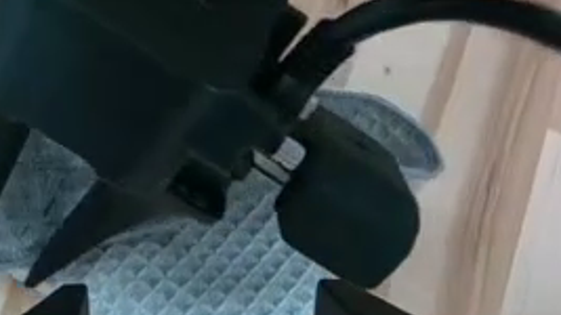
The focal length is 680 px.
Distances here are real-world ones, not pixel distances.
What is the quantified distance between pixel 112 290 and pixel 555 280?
180mm

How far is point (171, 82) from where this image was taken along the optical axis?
0.386 ft

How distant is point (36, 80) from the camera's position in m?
0.12

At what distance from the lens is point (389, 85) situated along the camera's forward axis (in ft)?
1.03

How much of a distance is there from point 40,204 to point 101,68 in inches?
4.18

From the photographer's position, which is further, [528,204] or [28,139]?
[528,204]

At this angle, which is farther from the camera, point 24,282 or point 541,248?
point 541,248

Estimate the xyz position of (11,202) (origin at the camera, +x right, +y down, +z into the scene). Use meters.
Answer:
(-0.086, 0.014, 0.206)

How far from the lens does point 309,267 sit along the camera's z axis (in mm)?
259

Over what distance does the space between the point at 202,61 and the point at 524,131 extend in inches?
9.15

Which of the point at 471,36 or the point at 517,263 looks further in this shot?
the point at 471,36

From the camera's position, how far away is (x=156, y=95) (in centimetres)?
11.9

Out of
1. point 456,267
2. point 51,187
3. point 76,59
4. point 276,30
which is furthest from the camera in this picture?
point 456,267

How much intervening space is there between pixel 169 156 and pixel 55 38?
0.098 feet

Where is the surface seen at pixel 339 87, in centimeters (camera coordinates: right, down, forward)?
(2.3, -3.0, 30.7)

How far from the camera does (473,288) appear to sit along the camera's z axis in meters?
0.29

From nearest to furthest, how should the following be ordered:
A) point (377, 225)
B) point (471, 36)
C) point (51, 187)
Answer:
point (377, 225)
point (51, 187)
point (471, 36)

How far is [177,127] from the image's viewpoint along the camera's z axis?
0.12 meters

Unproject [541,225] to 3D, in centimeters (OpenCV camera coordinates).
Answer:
(10.4, 2.9, 30.6)

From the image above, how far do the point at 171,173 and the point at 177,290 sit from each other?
0.12 m

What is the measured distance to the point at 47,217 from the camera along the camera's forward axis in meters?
0.21

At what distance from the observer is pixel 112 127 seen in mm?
122
